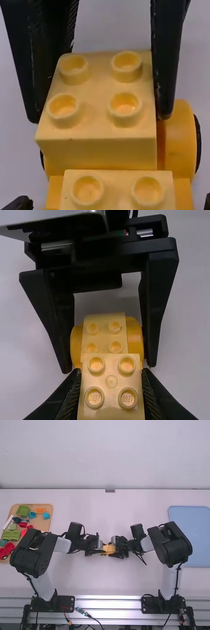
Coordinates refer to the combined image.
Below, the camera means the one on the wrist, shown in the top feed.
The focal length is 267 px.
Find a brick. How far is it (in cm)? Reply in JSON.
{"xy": [95, 143], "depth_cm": 7.2}
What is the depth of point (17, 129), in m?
0.14
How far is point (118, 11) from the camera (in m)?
0.20
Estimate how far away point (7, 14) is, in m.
0.07
